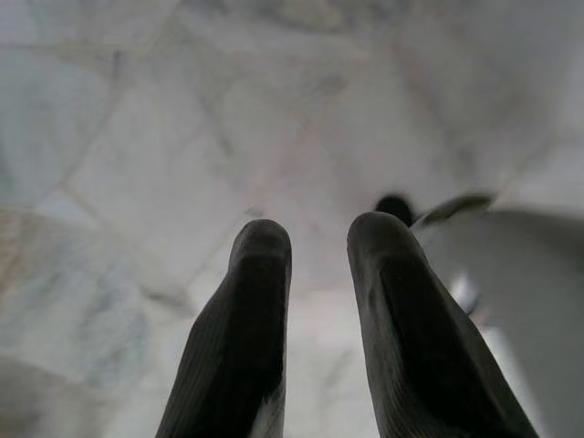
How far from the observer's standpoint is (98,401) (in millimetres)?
780

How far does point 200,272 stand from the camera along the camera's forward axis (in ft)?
2.185

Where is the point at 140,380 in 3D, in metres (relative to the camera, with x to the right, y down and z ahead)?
(-0.304, 0.321, 0.729)

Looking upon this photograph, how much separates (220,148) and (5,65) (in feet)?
1.833

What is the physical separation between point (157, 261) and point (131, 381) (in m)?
0.268

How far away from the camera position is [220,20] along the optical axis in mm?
613

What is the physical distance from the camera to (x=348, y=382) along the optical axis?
0.654 meters

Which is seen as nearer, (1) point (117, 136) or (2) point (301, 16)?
(2) point (301, 16)

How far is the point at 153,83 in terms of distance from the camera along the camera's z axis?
2.120ft

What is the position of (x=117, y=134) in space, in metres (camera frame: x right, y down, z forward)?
(-0.324, -0.153, 0.675)

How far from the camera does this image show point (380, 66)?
23.07 inches

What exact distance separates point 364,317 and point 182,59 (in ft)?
2.159

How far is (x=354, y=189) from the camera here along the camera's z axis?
0.613m

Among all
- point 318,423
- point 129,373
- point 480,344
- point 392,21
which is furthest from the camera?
point 129,373

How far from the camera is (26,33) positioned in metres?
0.771

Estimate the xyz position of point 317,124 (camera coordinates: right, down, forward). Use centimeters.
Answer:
(3.7, -15.4, 61.0)

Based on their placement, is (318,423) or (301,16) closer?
(301,16)

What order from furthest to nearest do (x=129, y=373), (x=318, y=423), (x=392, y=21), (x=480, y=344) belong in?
(x=129, y=373) > (x=318, y=423) > (x=392, y=21) > (x=480, y=344)

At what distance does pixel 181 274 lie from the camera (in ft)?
2.202

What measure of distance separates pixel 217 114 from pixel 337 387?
523mm

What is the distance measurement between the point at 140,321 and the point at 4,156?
46.6 centimetres

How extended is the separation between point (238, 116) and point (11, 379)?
78.4 centimetres

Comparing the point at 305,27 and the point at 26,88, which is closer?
the point at 305,27
